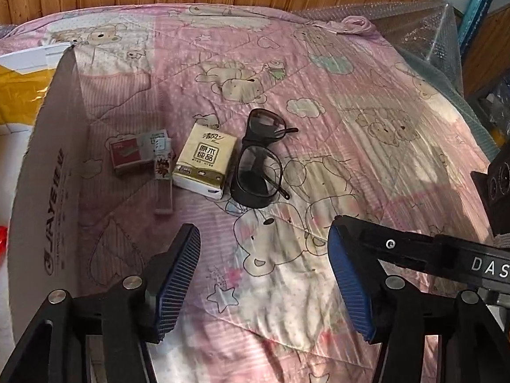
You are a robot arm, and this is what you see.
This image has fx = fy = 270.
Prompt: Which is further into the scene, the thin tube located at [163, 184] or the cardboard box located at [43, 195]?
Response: Looks like the thin tube.

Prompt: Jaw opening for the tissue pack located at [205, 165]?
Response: Probably around 5.3 cm.

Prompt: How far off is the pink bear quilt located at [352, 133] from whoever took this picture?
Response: It's roughly 40.7 cm from the lens.

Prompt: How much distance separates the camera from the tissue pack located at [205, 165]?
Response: Looks like 27.5 cm.

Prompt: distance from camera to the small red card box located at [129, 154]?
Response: Maybe 26.7 cm.

